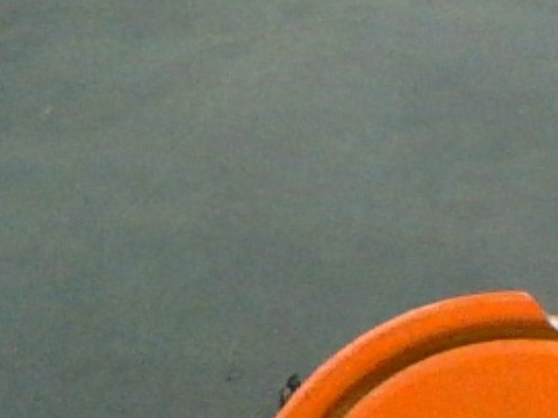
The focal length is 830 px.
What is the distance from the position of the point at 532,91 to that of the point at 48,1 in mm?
590

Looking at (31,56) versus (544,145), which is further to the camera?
(31,56)

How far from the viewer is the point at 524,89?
775 mm

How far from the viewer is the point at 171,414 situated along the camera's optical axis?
412mm

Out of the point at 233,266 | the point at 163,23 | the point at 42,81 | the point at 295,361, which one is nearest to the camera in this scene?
the point at 295,361

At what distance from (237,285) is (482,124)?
30.9 cm

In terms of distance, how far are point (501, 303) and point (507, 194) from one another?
550mm

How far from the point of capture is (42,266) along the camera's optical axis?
0.530m

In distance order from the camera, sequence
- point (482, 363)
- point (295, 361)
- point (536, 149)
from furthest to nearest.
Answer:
point (536, 149) → point (295, 361) → point (482, 363)

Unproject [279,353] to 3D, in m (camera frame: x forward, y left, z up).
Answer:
(0.449, -0.001, -0.078)

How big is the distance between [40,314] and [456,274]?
0.245 meters

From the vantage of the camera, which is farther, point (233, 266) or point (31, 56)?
point (31, 56)

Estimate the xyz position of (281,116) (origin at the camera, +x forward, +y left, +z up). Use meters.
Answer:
(0.728, -0.003, 0.080)

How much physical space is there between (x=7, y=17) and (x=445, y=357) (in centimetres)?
98.9

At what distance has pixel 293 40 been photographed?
2.972 feet

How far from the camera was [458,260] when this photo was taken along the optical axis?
0.523 metres

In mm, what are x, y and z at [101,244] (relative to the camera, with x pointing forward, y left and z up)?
(553, 112, -23)

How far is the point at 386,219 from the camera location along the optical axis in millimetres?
570

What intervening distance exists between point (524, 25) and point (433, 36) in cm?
12.0

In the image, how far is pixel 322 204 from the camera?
0.591 metres

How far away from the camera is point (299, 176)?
63.1 cm

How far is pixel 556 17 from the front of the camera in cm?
96.3

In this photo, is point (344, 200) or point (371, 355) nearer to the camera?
point (371, 355)
